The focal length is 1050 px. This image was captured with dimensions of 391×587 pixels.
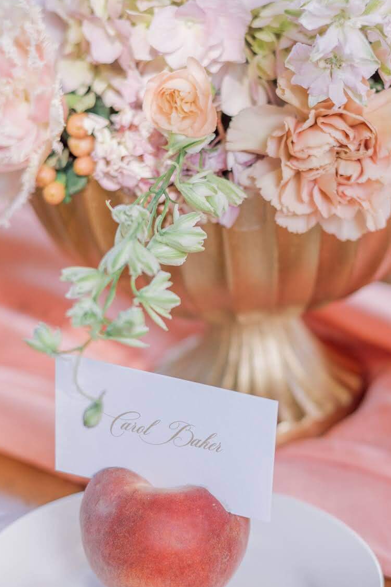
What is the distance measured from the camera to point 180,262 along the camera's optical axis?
447mm

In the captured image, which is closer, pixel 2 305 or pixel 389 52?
pixel 389 52

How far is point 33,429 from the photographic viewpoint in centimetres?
74

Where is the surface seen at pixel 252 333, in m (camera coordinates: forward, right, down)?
(0.75, 0.04, 0.03)

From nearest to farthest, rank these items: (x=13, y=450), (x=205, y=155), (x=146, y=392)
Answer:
(x=146, y=392)
(x=205, y=155)
(x=13, y=450)

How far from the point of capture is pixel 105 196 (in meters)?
0.65

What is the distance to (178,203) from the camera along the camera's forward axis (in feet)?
1.97

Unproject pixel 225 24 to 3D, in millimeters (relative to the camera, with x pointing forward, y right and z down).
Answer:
(565, 16, -144)

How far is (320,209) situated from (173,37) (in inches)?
4.8

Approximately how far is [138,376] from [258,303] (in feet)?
0.66

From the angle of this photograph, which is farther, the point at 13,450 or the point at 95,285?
the point at 13,450

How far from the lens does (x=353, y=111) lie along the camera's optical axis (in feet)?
1.80

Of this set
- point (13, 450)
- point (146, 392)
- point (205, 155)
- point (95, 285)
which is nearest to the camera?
point (95, 285)

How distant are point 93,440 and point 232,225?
17cm

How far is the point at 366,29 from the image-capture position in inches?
20.1

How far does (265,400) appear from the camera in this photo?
47 cm

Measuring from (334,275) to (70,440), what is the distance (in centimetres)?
23

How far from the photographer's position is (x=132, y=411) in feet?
1.66

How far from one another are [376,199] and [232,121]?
88 mm

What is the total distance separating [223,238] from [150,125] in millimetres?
85

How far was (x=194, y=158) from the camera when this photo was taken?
1.96 ft

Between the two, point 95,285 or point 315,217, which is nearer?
point 95,285

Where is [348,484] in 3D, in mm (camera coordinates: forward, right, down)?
(671, 99, 124)
